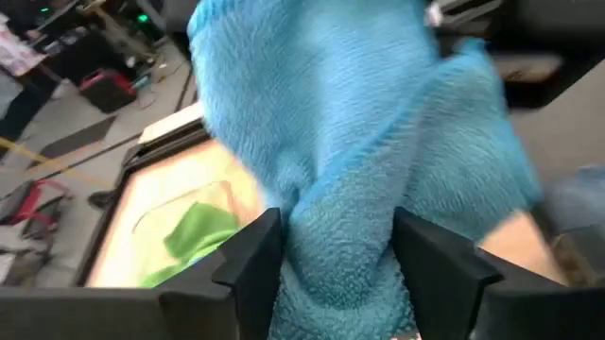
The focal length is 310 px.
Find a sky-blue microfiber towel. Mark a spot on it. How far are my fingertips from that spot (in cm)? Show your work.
Where the fingertips would meet: pixel (333, 226), depth ≈ 11.0 cm
Sky-blue microfiber towel: pixel (362, 123), depth ≈ 9.3 cm
Ahead = object depth - fingertip depth = 9.3 - 11.0 = -1.7 cm
Right of the fingertips ≈ 0.7 cm
Down from the fingertips ≈ -3.4 cm
Straight-line distance = √(ahead² + right² + down²) = √((-1.7)² + 0.7² + (-3.4)²) = 3.9 cm
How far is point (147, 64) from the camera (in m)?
4.17
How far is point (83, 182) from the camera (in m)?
3.00
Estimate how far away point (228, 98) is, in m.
0.10
